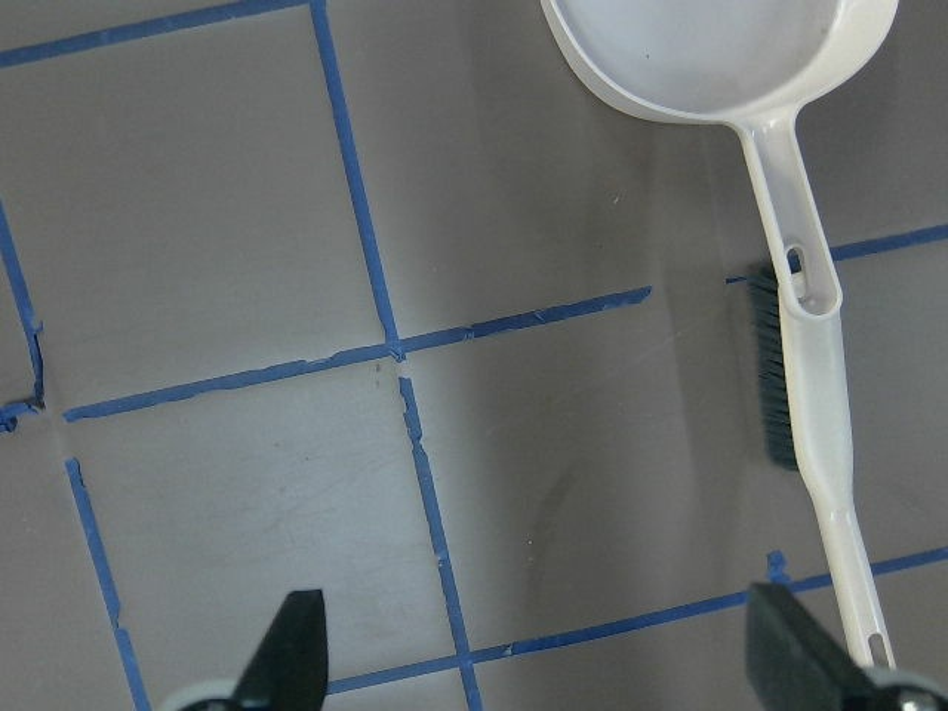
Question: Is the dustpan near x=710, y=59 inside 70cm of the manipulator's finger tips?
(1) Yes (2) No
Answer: (1)

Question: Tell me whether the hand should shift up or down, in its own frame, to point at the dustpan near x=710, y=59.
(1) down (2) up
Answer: (2)

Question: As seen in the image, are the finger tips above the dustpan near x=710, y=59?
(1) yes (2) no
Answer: (2)

